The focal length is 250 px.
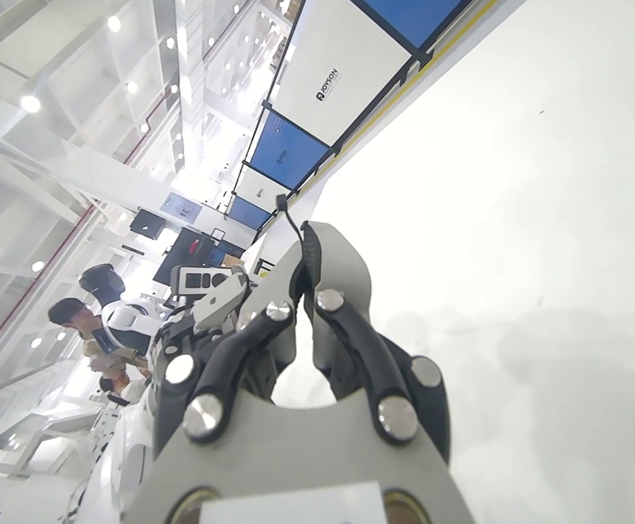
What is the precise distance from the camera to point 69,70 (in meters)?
3.009

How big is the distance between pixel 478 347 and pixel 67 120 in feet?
16.943

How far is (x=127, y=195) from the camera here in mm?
3546

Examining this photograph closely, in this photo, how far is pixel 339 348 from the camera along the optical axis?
86 mm

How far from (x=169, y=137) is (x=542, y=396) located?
6326 millimetres

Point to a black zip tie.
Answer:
(284, 209)

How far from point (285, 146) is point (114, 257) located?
3.972 metres

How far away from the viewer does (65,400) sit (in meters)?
4.451

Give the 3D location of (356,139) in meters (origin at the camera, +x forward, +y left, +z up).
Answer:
(2.550, -0.416, 1.325)

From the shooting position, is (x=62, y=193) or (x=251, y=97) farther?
(x=251, y=97)

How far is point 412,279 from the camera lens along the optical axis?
0.278 m

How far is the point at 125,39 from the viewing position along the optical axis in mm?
3342

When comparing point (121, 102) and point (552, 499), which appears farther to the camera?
point (121, 102)

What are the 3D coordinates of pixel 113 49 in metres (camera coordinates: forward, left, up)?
(3.285, 2.869, 3.004)

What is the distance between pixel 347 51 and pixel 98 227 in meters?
4.937

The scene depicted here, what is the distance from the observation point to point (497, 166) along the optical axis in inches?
9.17

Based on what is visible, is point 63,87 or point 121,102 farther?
point 121,102

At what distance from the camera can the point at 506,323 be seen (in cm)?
18.0
